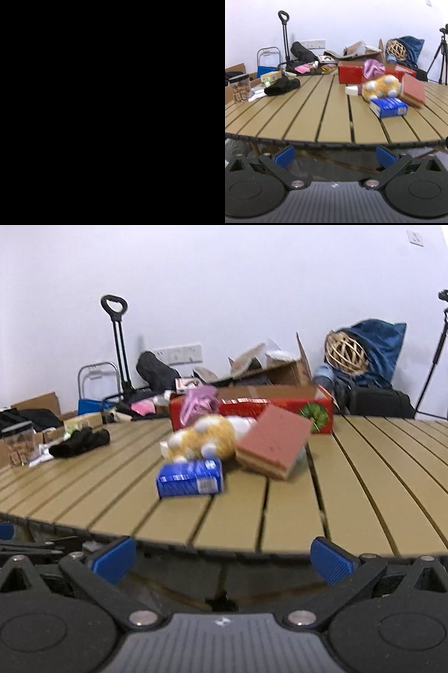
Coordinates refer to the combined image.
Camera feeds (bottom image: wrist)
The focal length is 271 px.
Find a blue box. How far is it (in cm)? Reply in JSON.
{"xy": [190, 478], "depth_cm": 30.3}
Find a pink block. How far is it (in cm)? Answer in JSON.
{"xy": [272, 442], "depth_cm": 33.9}
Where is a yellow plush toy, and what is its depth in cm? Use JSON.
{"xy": [205, 438], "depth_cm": 34.2}
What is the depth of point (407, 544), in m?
0.192
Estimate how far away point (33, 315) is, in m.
1.245
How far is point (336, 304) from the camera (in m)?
0.996
